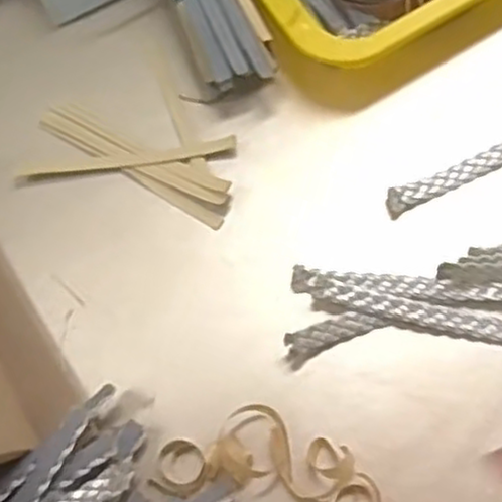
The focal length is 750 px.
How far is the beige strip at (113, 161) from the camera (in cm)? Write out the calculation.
Opposite edges: (19, 178), (236, 143)
Real span ≈ 13.3 cm
Span in the image = √((236 − 19)² + (178 − 143)²) = 220 px
Distance from the camera = focal length × real span ÷ span in the image = 750 × 13.3 ÷ 220 = 45.3 cm
